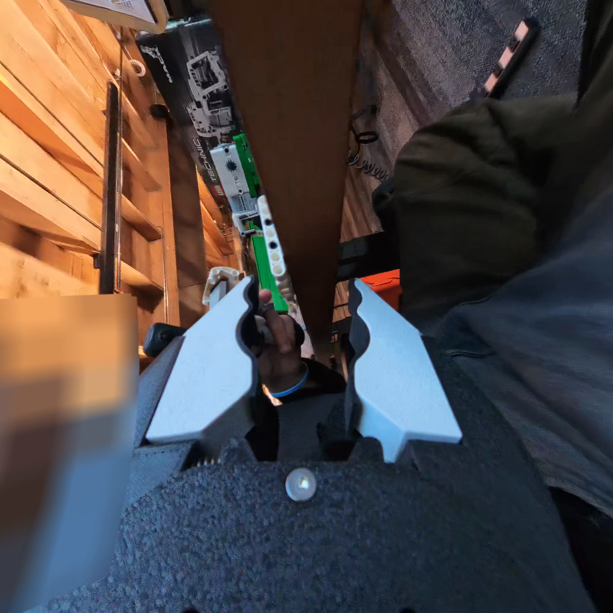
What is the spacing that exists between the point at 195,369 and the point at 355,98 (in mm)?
2238

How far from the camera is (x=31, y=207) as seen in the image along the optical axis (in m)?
2.55

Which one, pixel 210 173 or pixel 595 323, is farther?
pixel 210 173

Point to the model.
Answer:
[255, 212]

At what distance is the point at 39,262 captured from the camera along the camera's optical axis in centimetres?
283.8

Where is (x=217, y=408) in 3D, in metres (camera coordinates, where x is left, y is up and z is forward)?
(0.023, -0.027, 0.068)

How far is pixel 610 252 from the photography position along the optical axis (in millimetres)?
126

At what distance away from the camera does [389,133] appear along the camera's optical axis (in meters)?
1.47

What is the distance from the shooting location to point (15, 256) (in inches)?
101.79

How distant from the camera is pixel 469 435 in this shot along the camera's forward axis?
0.06m

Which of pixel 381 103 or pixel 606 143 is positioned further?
pixel 381 103

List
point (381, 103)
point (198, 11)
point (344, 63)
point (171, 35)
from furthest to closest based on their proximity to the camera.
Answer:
point (381, 103) > point (198, 11) > point (171, 35) > point (344, 63)

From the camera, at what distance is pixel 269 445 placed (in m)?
0.26

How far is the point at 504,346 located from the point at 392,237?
0.59 m

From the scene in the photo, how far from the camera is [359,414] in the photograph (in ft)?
0.23

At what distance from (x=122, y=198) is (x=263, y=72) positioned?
5286 mm

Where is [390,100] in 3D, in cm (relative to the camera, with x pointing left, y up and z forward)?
(-45.1, 111.1, 138.4)

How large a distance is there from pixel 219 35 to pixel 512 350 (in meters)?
0.20
